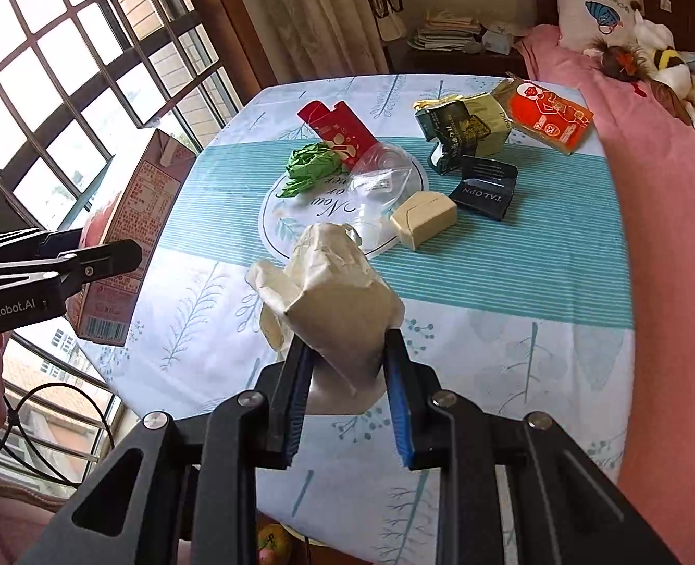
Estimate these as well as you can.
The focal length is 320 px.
the beige box located at (x=423, y=218) / the crumpled white paper wad located at (x=332, y=299) distance = 19.9 cm
the spot at (x=456, y=201) / the green crumpled paper located at (x=311, y=169) distance = 17.3 cm
the dark green snack bag located at (x=462, y=132) / the black box located at (x=485, y=187) distance = 6.3 cm
the red packet located at (x=342, y=132) / the orange packet located at (x=548, y=114) distance = 28.5 cm
the spot at (x=129, y=99) / the spot at (x=519, y=171) distance = 85.7 cm
